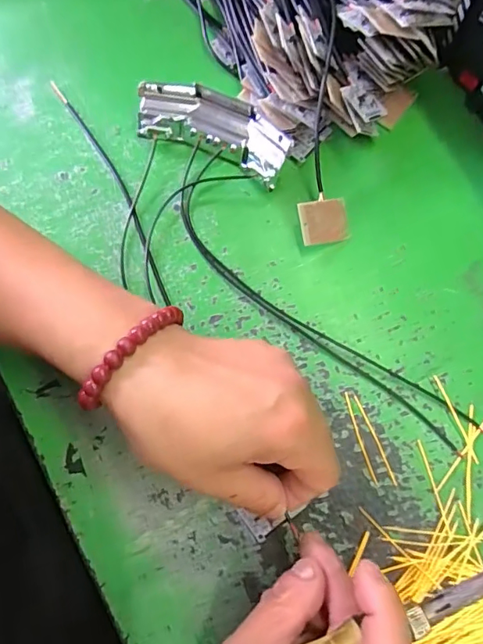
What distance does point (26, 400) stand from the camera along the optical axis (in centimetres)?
29.0

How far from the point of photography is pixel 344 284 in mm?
300

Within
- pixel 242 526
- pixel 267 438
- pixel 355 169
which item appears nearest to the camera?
pixel 267 438

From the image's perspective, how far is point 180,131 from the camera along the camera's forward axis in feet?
1.024

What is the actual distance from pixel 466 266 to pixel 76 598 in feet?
0.989

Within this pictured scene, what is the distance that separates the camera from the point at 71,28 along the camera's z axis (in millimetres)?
351

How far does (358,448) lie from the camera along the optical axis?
0.279m

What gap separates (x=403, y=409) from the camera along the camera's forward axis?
0.282 m

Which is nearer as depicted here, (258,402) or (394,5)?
(258,402)

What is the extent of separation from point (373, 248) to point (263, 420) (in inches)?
5.90

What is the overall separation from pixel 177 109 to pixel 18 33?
14.7 centimetres

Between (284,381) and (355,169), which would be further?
(355,169)

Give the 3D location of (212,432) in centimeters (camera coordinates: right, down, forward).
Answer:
(-1.2, 4.7, 20.8)

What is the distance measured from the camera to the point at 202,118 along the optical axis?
1.009 feet

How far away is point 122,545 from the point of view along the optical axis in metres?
0.272

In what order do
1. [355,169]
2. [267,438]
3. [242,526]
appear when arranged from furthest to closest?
[355,169] > [242,526] > [267,438]

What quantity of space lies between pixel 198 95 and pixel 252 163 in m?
0.054

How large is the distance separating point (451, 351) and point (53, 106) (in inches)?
11.76

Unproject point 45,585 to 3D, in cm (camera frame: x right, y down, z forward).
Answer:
(-11.1, 15.0, 28.0)

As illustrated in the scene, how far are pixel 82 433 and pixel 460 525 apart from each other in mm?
217

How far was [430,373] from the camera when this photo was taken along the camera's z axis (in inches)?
11.25

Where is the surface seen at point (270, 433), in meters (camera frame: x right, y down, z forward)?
(0.012, 0.047, 0.209)

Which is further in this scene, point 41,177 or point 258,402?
point 41,177
